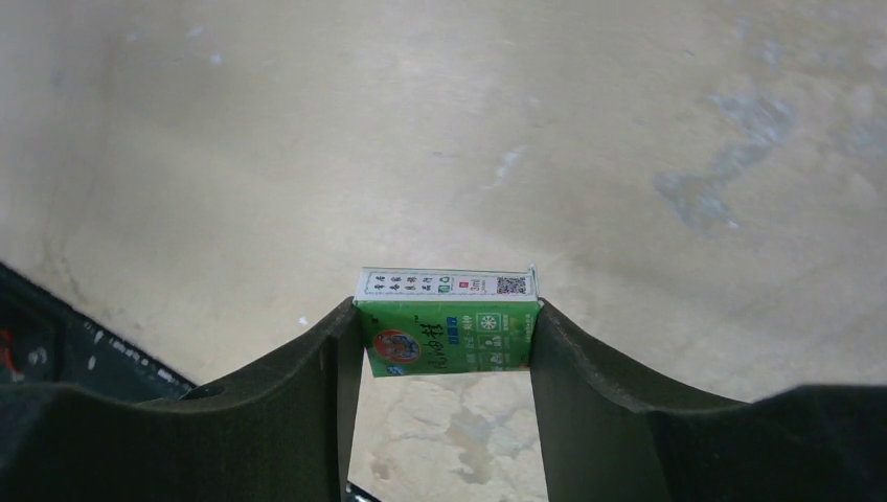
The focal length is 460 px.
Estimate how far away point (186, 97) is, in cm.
28.1
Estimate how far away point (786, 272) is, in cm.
18.6
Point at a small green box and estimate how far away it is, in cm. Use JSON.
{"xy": [448, 319], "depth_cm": 13.2}
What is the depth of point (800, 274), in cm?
18.4
